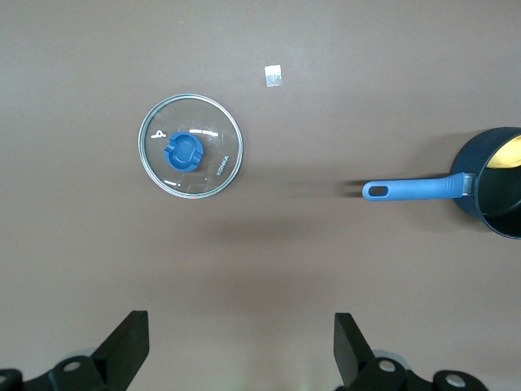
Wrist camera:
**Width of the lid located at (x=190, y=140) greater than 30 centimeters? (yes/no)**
No.

